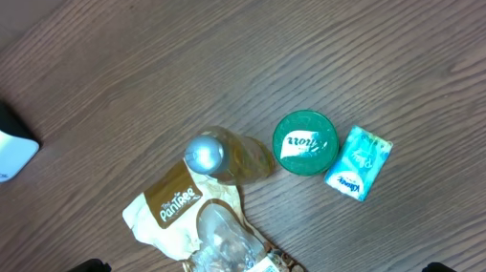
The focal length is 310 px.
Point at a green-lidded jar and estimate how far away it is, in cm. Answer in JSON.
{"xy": [306, 141], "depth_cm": 29.9}
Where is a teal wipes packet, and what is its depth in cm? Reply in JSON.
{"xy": [364, 156], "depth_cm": 34.9}
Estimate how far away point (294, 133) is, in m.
0.302
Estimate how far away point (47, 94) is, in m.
0.459
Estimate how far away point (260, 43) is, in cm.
40.0
